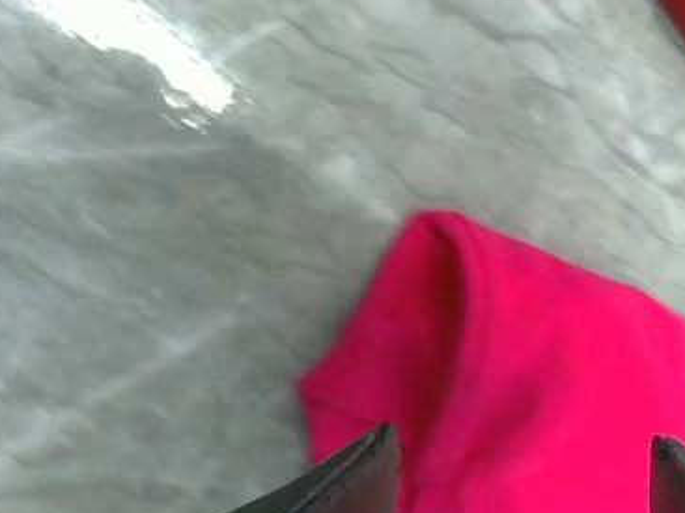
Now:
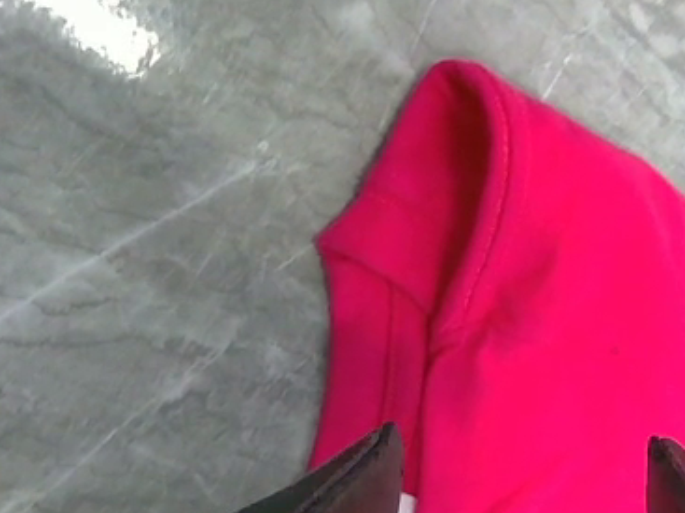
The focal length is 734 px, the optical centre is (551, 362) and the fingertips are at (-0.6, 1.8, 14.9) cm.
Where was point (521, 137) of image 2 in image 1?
[500, 278]
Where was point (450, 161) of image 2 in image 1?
[431, 304]
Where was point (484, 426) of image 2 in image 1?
out of view
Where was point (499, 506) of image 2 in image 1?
out of view
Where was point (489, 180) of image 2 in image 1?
[467, 320]
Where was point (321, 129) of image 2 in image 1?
[303, 278]
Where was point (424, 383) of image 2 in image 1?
out of view
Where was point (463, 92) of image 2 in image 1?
[441, 238]
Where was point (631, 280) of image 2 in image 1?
[626, 409]
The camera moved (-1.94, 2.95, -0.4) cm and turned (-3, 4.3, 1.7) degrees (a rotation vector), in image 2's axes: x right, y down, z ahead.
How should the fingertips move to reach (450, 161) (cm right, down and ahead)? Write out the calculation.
In image 1: (431, 304)
Lens distortion: small
Without the rotation = (431, 304) rotated by (3, -4.3, -1.7) degrees = (371, 268)
Disparity in y = 268 − 161 = 107 px
Pixels from centre = 268 − 362 = -94 px
Depth = (focal length × move down − pixels from centre × move ahead) ÷ disparity = (734 × 2.95 − (-94) × (-0.4)) ÷ 107 = (2165.3 − 37.6) ÷ 107 = 2127.7 ÷ 107 = 19.9 cm
Right of the camera = (x − centre x) × depth ÷ focal length = (450 − 551) × 19.9 ÷ 734 = -2.7 cm
Down from the camera = (y − centre y) × depth ÷ focal length = (161 − 362) × 19.9 ÷ 734 = -5.4 cm
Offset = (right, down, depth) − fingertips = (-2.7, -5.4, 19.9) − (-0.6, 1.8, 14.9) = (-2.1, -7.2, 5.0) cm
Is that point where the fingertips would close? no
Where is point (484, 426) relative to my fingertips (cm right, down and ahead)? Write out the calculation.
In image 1: out of view, so can't triangulate
Depth by eye ≈ 22.9 cm
Right of the camera = (x − centre x) × depth ÷ focal length = (484 − 551) × 22.9 ÷ 734 = -2.1 cm
Down from the camera = (y − centre y) × depth ÷ focal length = (426 − 362) × 22.9 ÷ 734 = 2.0 cm
Offset = (right, down, depth) − fingertips = (-2.1, 2.0, 22.9) − (-0.6, 1.8, 14.9) = (-1.5, 0.2, 8.0) cm
Is that point where the fingertips would close? no
